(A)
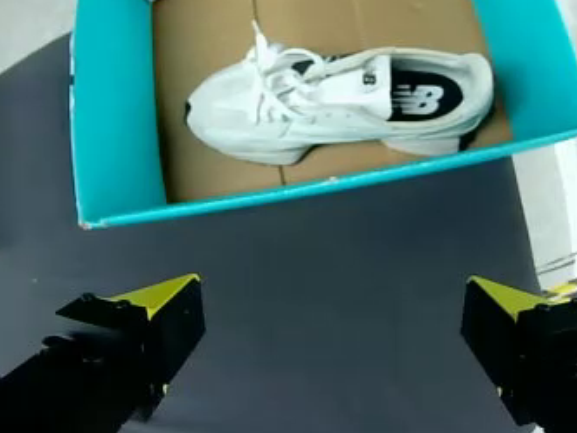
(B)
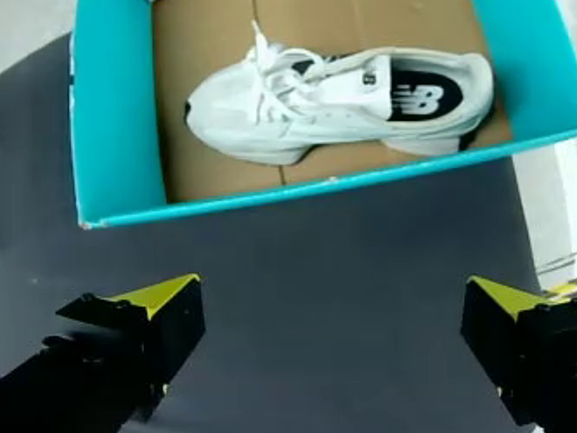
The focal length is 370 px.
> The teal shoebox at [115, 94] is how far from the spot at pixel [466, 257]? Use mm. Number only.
400
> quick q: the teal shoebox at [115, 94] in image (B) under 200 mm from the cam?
nope
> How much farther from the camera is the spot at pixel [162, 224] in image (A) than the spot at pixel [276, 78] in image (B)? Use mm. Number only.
122
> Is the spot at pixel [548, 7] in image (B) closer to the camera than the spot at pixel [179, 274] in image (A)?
yep
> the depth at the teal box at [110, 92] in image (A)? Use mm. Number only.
313
